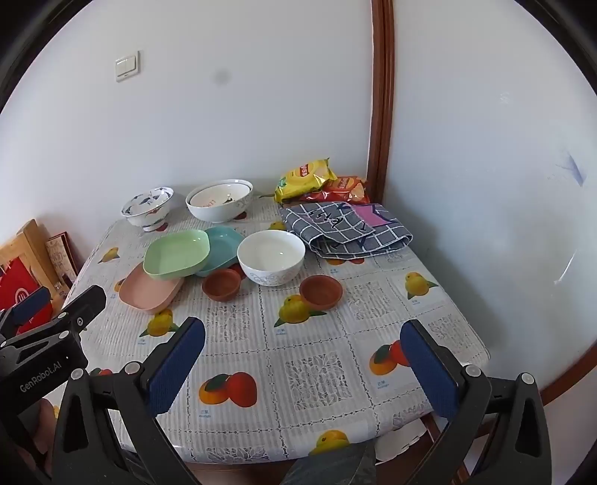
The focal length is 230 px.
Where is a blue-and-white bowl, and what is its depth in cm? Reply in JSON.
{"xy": [144, 204], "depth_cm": 60.8}
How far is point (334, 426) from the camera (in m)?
0.229
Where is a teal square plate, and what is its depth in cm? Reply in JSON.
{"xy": [224, 240], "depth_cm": 52.2}
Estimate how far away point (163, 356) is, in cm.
7.0
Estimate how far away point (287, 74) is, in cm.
54.0
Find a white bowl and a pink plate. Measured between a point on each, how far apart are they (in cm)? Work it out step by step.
White bowl: at (270, 256), depth ≈ 45.6 cm
Pink plate: at (150, 295), depth ≈ 38.1 cm
Offset in the image plane ≈ 25.3 cm
Depth offset = 45.6 − 38.1 = 7.5 cm
Total distance = √(offset in the image plane² + depth offset²) = √(25.3² + 7.5²) = 26.4 cm
